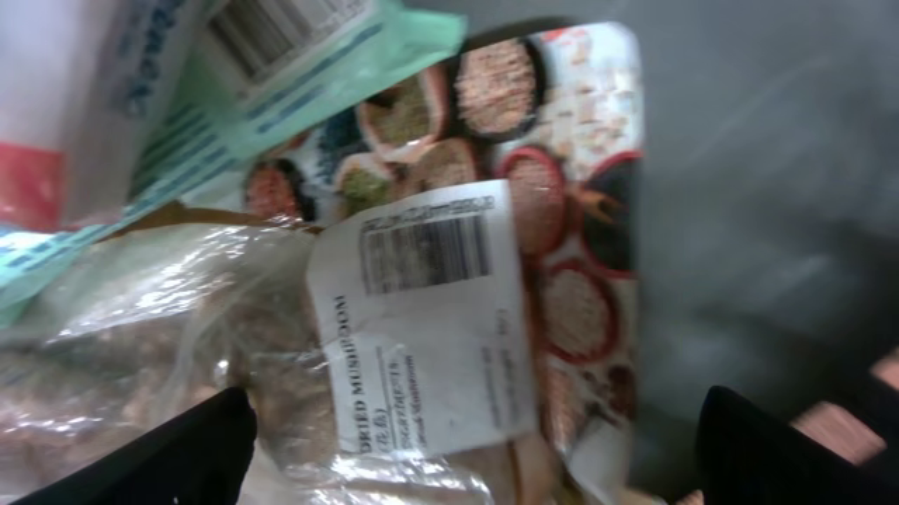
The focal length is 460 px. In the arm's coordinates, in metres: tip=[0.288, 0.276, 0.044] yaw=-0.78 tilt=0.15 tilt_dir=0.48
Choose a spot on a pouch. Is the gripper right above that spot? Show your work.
Pouch: at (576, 211)
Spot straight below the gripper: (446, 415)
Offset right in the image ≈ 0.026 m
Offset up in the image ≈ 0.042 m
Image right, in the arm's axes = (cos(yaw), sin(yaw)) = (cos(-0.78), sin(-0.78)) = (0.711, -0.703)
Image up, in the arm's axes = (-sin(yaw), cos(yaw)) = (0.703, 0.711)
Move = offset right × image right + offset up × image up = 0.026 × (0.711, -0.703) + 0.042 × (0.703, 0.711) = (0.048, 0.012) m
Target = tip + move = (0.288, 0.276) + (0.048, 0.012) = (0.336, 0.288) m
Length of the move = √(0.048² + 0.012²) = 0.049 m
Lined up (within 0.02 m)? 0.049 ≥ 0.02, so no
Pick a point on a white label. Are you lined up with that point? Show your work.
White label: at (423, 323)
Spot straight below the gripper: (446, 415)
Offset right in the image ≈ -0.005 m
Offset up in the image ≈ 0.019 m
Image right, in the arm's axes = (cos(yaw), sin(yaw)) = (cos(-0.78), sin(-0.78)) = (0.711, -0.703)
Image up, in the arm's axes = (-sin(yaw), cos(yaw)) = (0.703, 0.711)
Move = offset right × image right + offset up × image up = -0.005 × (0.711, -0.703) + 0.019 × (0.703, 0.711) = (0.010, 0.017) m
Target = tip + move = (0.288, 0.276) + (0.010, 0.017) = (0.298, 0.293) m
Length of the move = √(0.010² + 0.017²) = 0.01972 m
Lined up (within 0.02 m)? 0.01972 < 0.02, so yes
